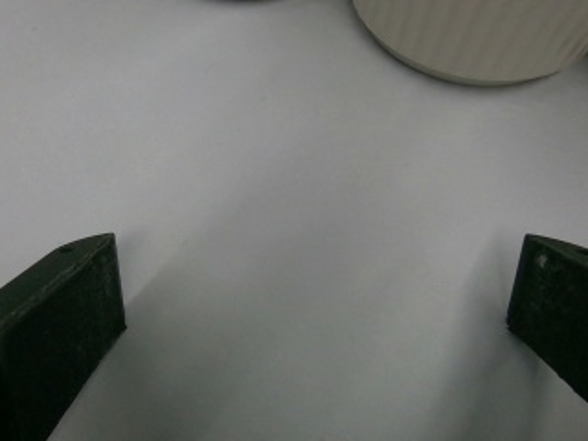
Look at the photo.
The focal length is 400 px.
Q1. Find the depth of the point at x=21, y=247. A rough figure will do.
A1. About 103 millimeters.

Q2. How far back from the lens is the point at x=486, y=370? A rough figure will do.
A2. About 93 millimeters.

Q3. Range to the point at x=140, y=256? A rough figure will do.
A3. About 103 millimeters.

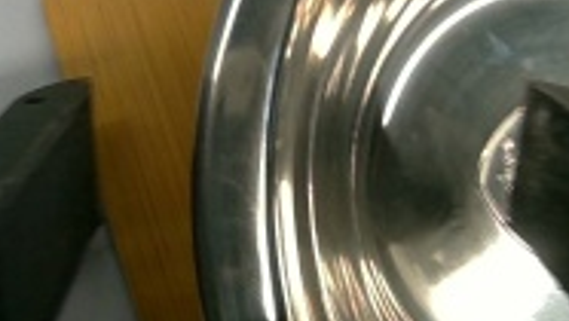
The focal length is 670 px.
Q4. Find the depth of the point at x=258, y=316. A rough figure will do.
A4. About 67 millimeters.

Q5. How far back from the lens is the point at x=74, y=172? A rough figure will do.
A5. About 84 millimeters.

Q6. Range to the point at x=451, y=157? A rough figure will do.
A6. About 98 millimeters.

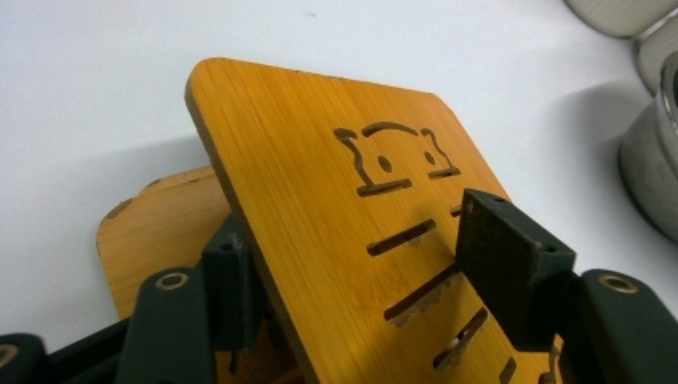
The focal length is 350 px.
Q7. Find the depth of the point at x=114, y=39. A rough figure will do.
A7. About 142 millimeters.

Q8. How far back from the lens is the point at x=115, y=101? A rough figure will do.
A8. About 131 millimeters.

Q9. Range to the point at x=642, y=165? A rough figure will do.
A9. About 189 millimeters.

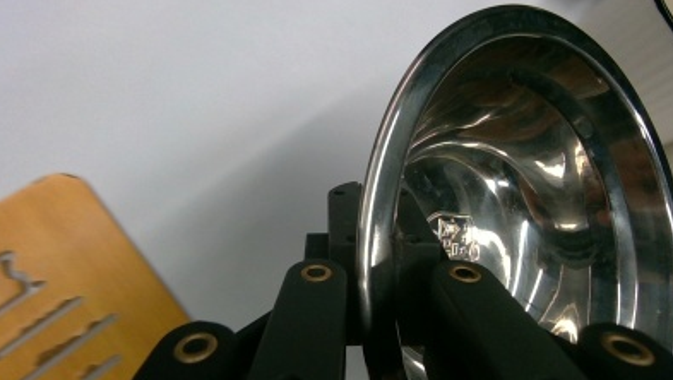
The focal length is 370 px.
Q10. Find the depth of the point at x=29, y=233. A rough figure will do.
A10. About 163 millimeters.

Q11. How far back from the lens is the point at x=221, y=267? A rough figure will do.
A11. About 179 millimeters.

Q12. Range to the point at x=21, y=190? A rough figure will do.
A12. About 169 millimeters.

